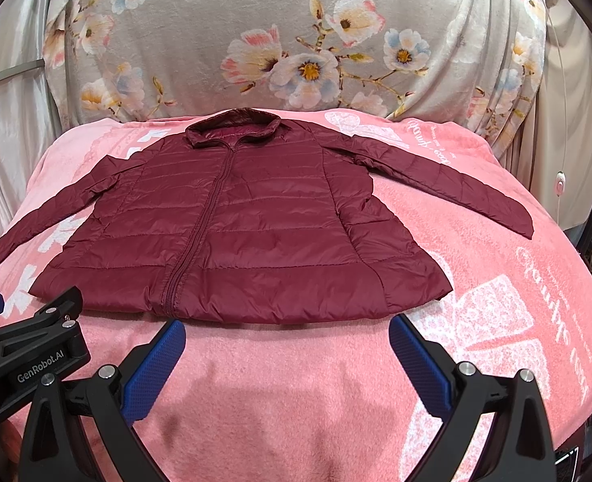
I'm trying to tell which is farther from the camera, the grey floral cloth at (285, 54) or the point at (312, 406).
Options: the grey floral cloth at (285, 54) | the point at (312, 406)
the grey floral cloth at (285, 54)
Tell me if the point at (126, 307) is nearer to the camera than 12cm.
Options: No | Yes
No
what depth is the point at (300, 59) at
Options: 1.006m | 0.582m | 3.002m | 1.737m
0.582m
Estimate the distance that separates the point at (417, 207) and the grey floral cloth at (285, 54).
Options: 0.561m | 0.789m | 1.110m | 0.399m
0.561m
